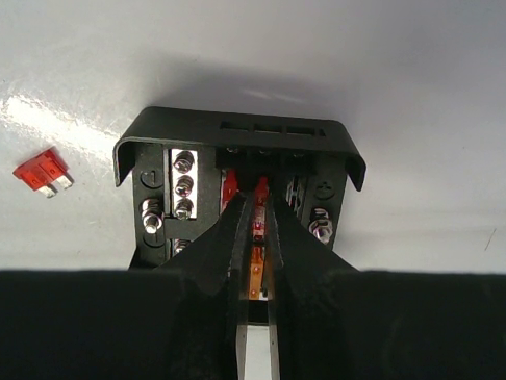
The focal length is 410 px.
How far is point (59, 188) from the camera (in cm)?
18.3
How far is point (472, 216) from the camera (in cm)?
19.3
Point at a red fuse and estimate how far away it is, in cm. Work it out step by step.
Position in the image: (45, 170)
Edges: (33, 158), (54, 196)
Size in pixels = √((54 - 33)² + (196 - 158)²) = 43 px
Actual size ≈ 1.9 cm
Depth = focal length · actual size / size in pixels = 410 · 1.9 / 43 = 18.1 cm
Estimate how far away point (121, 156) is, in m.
0.14
